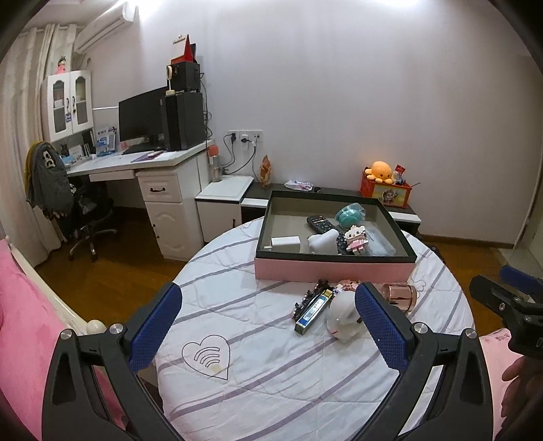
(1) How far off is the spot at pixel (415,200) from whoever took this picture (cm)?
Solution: 138.7 cm
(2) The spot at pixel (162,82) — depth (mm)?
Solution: 1220 mm
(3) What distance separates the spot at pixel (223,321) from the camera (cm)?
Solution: 26.7 cm
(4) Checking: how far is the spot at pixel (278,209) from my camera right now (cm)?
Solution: 52.5 cm
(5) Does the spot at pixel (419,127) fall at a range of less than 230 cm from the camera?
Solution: yes
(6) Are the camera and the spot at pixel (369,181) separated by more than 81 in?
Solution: no
